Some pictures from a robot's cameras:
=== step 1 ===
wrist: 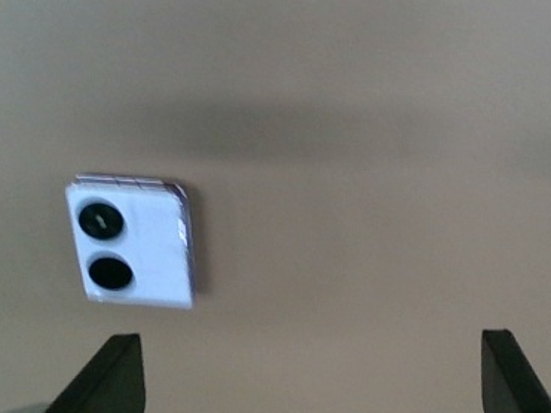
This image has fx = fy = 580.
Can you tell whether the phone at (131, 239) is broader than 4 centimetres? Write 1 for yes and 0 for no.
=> 1
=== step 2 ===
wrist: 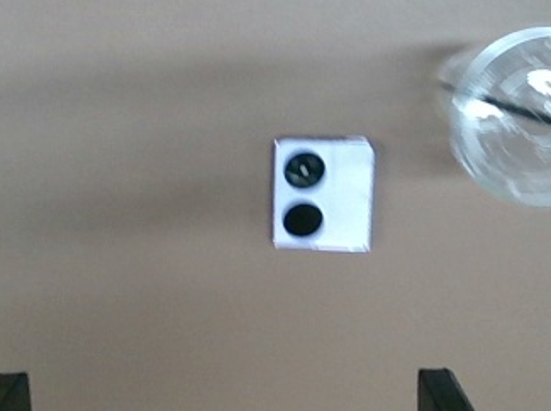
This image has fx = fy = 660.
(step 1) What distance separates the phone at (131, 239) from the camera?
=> about 35.3 centimetres
